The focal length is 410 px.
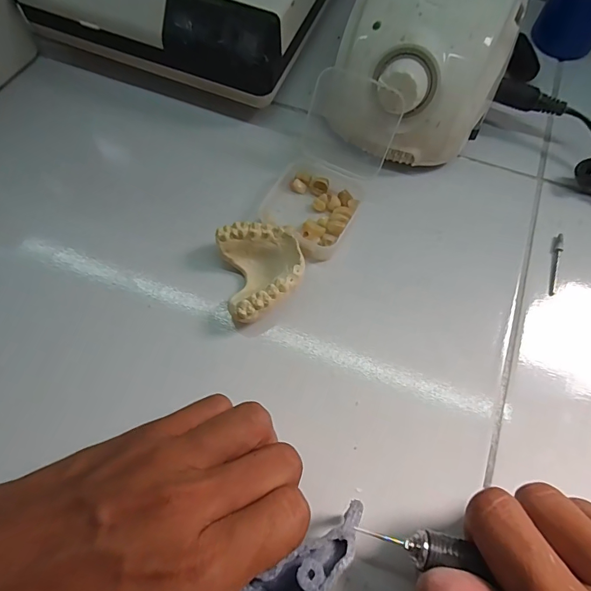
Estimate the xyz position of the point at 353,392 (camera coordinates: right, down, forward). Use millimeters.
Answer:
(33, 56, 236)

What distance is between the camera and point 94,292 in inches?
19.09

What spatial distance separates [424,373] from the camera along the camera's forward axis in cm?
24.1

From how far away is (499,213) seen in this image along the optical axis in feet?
0.925

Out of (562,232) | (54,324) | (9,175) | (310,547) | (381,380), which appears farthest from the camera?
(54,324)

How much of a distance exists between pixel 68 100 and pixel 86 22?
0.381 ft

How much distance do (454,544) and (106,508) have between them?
143 mm

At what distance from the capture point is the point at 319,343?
247 millimetres

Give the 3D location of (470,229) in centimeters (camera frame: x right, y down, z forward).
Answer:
(11.7, -4.4, 27.7)

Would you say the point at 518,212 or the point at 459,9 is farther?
the point at 518,212

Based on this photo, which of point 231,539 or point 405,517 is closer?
point 231,539

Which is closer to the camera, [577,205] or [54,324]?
[577,205]

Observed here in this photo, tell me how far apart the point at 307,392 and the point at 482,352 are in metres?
0.107

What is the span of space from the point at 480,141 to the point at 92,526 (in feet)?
1.072

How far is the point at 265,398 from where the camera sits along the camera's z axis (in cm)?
22.8

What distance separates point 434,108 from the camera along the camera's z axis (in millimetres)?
254

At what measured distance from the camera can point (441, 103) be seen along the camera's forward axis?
0.251 metres

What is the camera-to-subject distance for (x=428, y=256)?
0.268 meters

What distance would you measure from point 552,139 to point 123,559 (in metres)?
0.362

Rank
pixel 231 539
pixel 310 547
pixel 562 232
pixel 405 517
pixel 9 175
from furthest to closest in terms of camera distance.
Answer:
pixel 9 175 > pixel 562 232 > pixel 405 517 > pixel 310 547 > pixel 231 539

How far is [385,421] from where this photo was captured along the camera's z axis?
230 millimetres

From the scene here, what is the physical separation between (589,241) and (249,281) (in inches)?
8.84

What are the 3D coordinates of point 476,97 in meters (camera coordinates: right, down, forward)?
(0.111, -0.122, 0.253)
